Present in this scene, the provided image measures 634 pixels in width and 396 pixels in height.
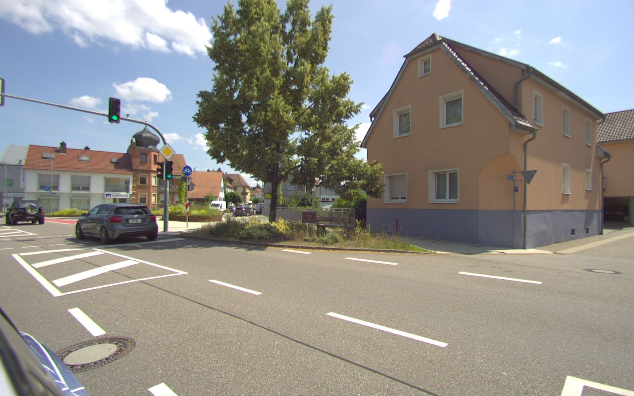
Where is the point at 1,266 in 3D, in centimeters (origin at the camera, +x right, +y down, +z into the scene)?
(-723, 159, 767)

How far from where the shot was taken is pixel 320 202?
60.5 meters

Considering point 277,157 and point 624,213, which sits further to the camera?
point 624,213

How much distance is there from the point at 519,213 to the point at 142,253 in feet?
44.9

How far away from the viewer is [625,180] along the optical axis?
26400 millimetres

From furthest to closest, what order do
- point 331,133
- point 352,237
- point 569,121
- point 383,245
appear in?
point 569,121, point 331,133, point 352,237, point 383,245

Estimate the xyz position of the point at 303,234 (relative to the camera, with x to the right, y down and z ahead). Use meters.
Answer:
(-0.32, 1.36, 12.17)

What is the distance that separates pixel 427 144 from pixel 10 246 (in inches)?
659

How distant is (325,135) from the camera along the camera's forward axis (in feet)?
44.1

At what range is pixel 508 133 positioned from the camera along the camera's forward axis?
12487 mm

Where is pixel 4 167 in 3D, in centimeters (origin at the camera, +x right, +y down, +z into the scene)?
(-5446, -499, 5839)

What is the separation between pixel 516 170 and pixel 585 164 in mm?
8346

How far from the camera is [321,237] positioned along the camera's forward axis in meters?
12.1

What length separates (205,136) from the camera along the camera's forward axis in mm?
13582

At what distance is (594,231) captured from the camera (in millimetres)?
18639

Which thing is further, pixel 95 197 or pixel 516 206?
pixel 95 197

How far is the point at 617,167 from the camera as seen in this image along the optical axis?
26.8 m

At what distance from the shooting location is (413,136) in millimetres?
16008

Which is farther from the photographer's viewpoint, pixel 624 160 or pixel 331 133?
pixel 624 160

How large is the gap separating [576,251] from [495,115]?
20.7ft

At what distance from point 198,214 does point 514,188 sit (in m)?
20.7

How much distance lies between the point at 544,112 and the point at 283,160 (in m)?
11.7

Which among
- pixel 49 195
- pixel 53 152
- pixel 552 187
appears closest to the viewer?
pixel 552 187
